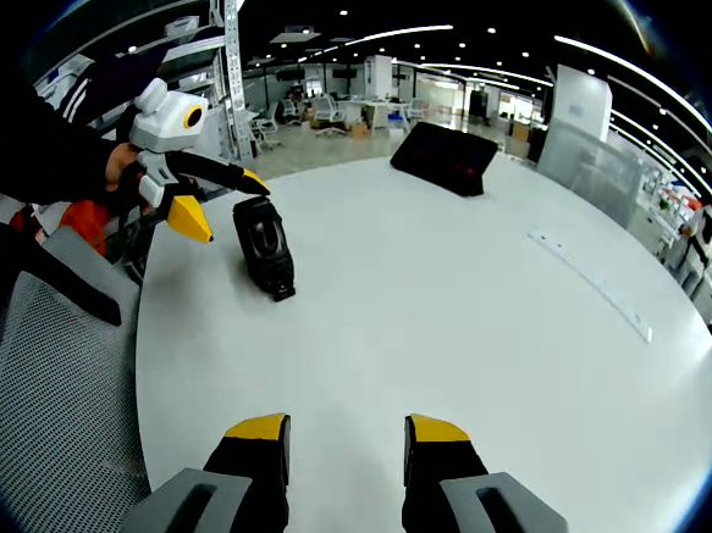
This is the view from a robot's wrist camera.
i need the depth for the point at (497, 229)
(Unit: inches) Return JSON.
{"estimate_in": 14.3}
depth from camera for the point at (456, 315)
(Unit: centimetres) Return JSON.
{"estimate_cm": 23.5}
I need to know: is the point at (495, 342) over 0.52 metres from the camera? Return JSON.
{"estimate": false}
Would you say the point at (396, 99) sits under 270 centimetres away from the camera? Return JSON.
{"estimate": false}
